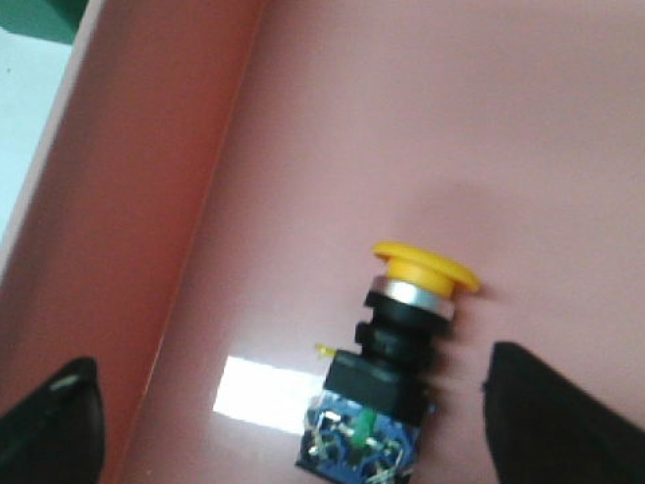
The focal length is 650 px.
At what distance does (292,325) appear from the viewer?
0.797 feet

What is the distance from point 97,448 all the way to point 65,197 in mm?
91

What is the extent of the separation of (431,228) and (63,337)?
13.2 centimetres

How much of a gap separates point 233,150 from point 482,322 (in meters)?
0.12

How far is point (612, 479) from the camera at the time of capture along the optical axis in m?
0.08

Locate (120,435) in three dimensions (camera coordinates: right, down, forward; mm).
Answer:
(-72, 69, 234)

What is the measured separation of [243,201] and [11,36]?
14.2 cm

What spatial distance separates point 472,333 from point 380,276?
4.2 cm

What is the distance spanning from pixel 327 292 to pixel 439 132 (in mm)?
75

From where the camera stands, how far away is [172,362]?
0.803 ft

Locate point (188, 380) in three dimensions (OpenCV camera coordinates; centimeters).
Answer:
(-4.9, 5.1, 24.2)

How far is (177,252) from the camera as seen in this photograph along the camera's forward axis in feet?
0.82

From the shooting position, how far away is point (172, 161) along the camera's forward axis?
232mm

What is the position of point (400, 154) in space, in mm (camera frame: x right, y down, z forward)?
(30, -34, 253)

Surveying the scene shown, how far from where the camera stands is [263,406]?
23.7 cm

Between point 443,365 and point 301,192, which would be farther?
point 301,192

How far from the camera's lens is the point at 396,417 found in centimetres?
20.6

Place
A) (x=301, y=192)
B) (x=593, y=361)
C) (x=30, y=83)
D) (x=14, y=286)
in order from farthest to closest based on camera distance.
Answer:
(x=30, y=83), (x=301, y=192), (x=593, y=361), (x=14, y=286)

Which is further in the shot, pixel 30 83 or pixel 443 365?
pixel 30 83

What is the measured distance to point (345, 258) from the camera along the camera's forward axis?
247mm

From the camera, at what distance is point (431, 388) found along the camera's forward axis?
0.23 m

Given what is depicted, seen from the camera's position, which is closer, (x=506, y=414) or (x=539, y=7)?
(x=506, y=414)

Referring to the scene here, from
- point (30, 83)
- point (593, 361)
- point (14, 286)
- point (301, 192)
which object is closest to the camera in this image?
point (14, 286)
